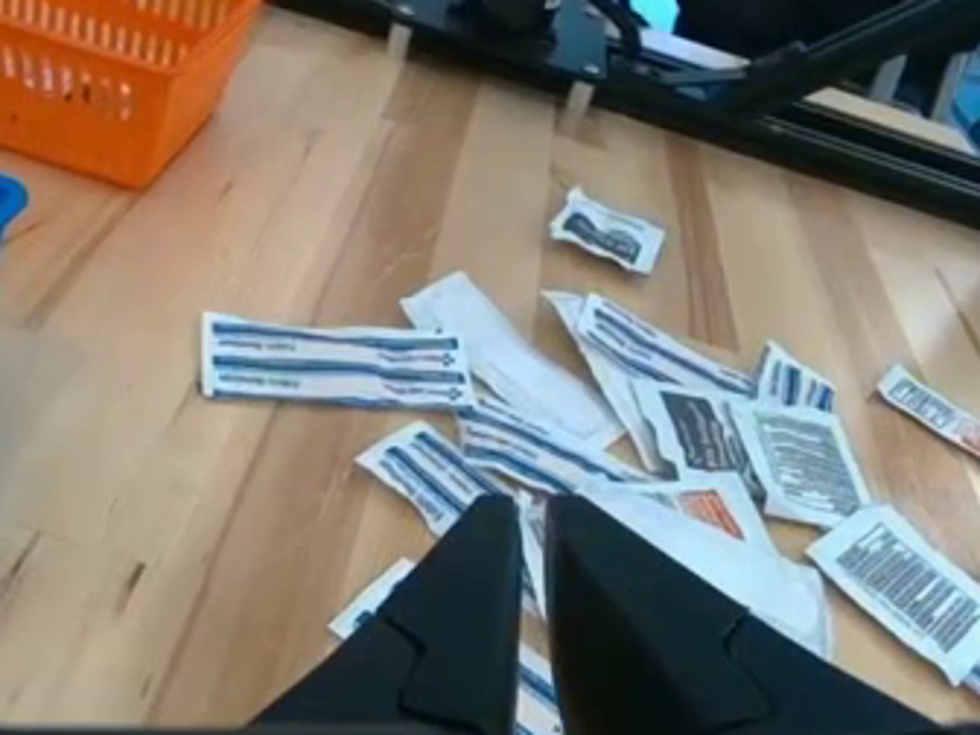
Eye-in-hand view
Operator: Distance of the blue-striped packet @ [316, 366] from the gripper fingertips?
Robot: ~21.0 centimeters
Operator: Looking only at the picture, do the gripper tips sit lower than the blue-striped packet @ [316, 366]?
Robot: yes
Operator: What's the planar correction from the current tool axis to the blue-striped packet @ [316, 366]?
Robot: left 5.5 centimeters, then down 4.7 centimeters
